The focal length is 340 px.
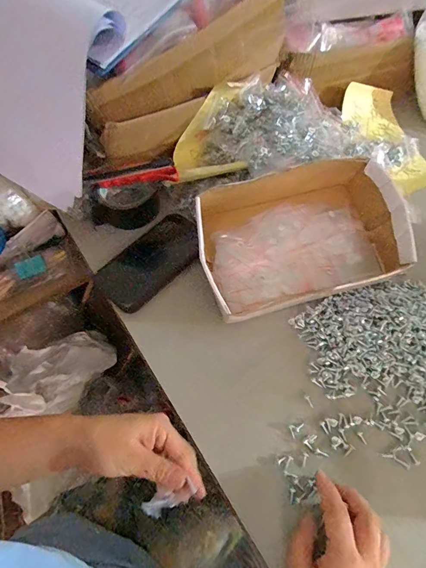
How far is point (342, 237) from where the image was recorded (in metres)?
0.470

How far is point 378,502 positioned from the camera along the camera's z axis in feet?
1.127

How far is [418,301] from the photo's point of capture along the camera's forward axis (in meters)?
0.439

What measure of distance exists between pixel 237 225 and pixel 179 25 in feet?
0.805

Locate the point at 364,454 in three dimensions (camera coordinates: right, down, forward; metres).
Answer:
(0.163, 0.183, 0.367)

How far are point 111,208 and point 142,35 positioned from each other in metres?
0.224

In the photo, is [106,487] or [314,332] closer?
[314,332]

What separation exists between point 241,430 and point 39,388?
1.633 feet

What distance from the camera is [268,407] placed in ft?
1.293

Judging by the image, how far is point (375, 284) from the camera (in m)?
0.466

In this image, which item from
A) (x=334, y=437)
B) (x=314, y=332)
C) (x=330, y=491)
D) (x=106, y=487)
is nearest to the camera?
(x=330, y=491)

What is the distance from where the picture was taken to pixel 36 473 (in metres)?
0.336

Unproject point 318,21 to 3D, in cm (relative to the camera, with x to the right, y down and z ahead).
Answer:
(18.2, -45.3, 59.1)

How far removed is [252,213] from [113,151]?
0.735 ft

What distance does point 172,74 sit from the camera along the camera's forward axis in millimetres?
442

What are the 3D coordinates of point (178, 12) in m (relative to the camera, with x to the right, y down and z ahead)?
(-0.041, -0.320, 0.404)

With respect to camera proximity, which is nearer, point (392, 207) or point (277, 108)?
point (392, 207)

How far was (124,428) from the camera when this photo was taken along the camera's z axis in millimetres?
328

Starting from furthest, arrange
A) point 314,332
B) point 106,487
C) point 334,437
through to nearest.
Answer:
point 106,487, point 314,332, point 334,437

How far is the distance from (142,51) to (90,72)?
2.75 inches

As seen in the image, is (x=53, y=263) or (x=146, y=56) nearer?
(x=146, y=56)

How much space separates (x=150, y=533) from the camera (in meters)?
0.467

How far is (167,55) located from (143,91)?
52 millimetres
